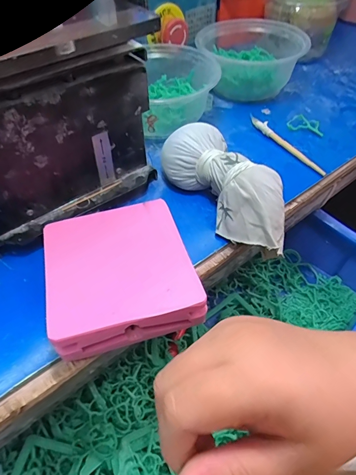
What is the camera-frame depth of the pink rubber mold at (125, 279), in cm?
25.3
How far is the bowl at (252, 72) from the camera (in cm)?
44.3
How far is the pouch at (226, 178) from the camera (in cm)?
29.6
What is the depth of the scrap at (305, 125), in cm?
39.4
